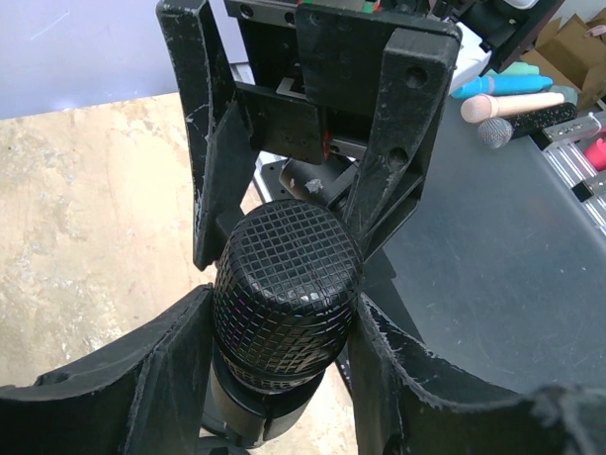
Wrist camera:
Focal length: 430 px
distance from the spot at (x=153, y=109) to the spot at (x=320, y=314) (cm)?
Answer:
58.7cm.
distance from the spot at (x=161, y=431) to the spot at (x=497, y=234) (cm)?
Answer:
63.8cm.
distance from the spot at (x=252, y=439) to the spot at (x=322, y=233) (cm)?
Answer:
10.2cm.
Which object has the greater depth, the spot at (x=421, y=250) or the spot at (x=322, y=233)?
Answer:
The spot at (x=421, y=250).
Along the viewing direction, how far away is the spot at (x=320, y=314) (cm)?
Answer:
10.6cm.
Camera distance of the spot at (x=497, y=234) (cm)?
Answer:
63.6cm.
